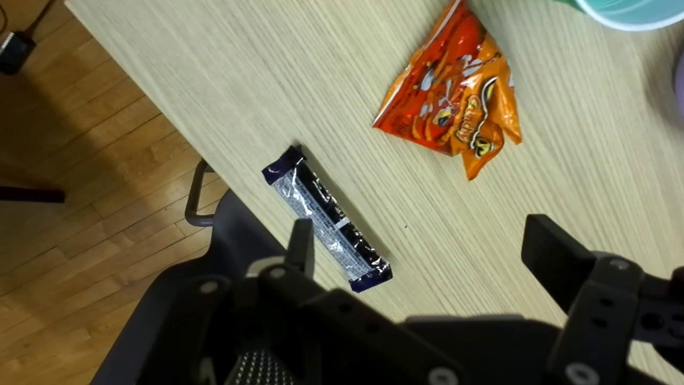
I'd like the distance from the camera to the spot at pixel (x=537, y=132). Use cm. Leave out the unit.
34.5
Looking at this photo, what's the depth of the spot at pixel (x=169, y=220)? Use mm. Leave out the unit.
1222
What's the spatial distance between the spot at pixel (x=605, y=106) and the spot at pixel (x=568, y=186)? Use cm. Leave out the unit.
7.7
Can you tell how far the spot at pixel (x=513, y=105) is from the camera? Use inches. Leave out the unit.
10.8
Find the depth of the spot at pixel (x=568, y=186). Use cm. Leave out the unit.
36.8
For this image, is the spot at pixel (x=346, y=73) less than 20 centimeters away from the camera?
nope
